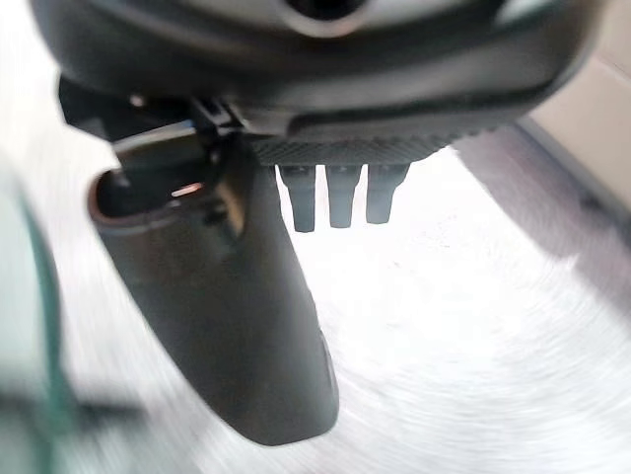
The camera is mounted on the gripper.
Question: Tell me the distance between the camera and the spot at (414, 280). Give it in meters.
Answer: 0.491

Question: Tell which is farther away: the spot at (514, 273) or the spot at (341, 408).
Answer: spot at (514, 273)

Question: Estimate depth: the spot at (268, 158). Give it in meters.
Answer: 0.067

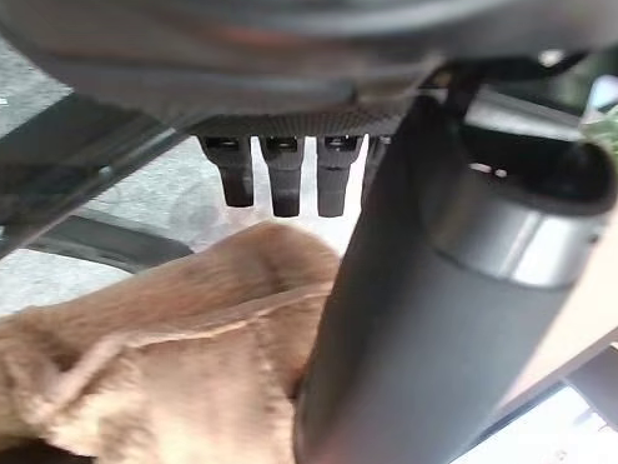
Question: Tell me the distance between the camera and the spot at (202, 126). Give it in meters.
Answer: 0.105

Question: Tell which is farther away: the spot at (304, 420) or the spot at (362, 16).
Answer: spot at (304, 420)

Question: Estimate depth: the spot at (338, 279). Give it in meters.
Answer: 0.076

